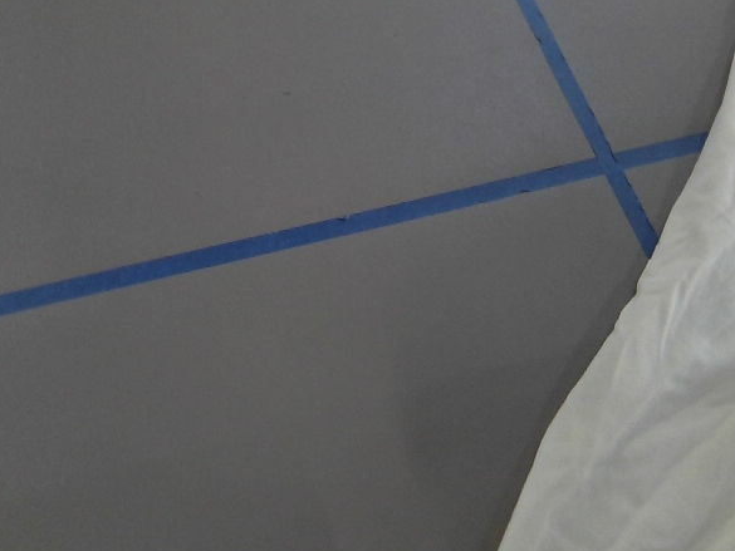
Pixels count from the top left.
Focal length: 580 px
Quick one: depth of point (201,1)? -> 31.3 cm
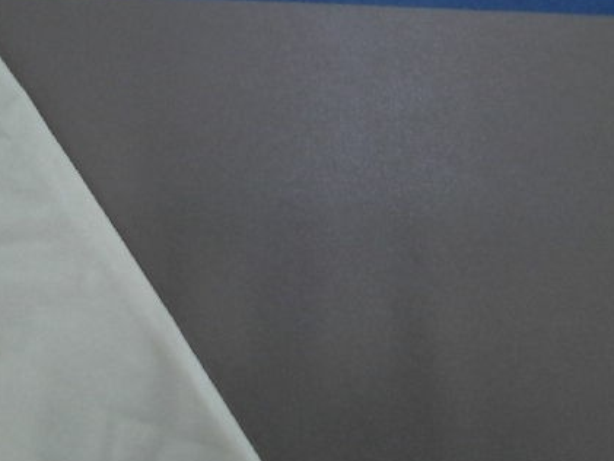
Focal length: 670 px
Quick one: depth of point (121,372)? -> 18.2 cm
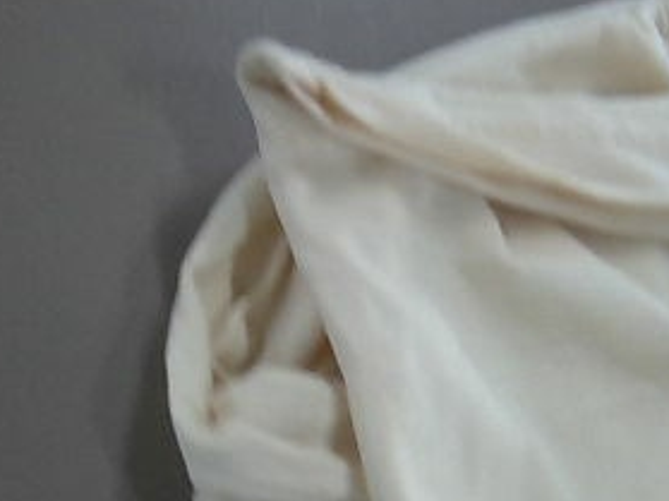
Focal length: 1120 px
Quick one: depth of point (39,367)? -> 21.6 cm
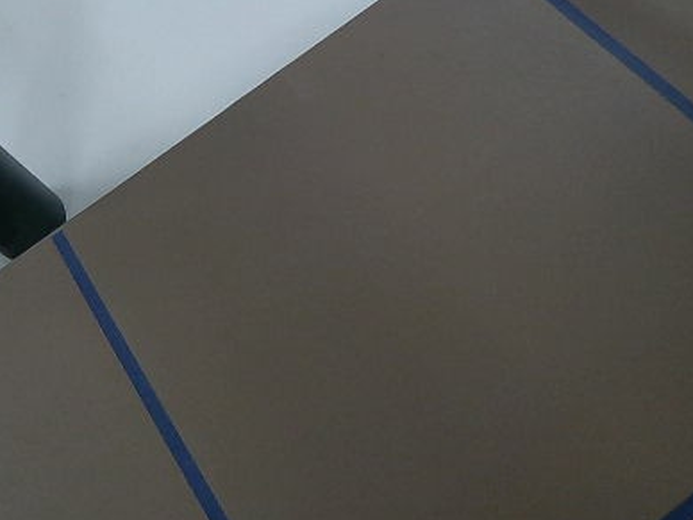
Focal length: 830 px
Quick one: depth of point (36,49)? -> 82.7 cm
